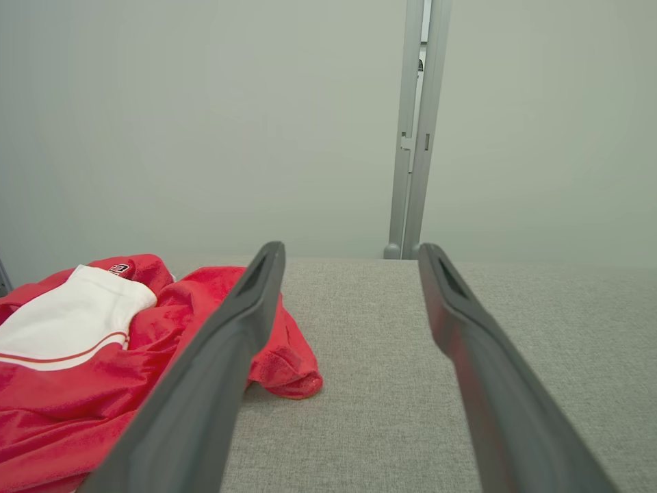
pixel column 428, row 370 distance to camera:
285 millimeters
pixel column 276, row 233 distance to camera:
799 millimeters
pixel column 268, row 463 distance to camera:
223 millimeters
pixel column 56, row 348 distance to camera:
285 millimeters
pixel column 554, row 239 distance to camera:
791 millimeters
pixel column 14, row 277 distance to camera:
874 millimeters
